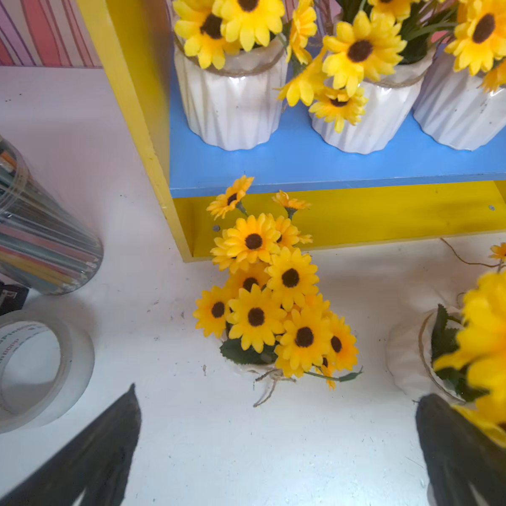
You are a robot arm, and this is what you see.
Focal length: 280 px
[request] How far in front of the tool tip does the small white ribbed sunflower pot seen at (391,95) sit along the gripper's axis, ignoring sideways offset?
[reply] About 0.185m.
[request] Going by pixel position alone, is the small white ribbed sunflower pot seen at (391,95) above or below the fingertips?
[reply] Above.
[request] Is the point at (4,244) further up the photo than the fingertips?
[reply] Yes.
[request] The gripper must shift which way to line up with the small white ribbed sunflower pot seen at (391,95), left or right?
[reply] Right.
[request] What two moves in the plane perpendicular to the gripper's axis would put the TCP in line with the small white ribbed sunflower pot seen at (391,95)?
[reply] Right 0.090m and up 0.088m.
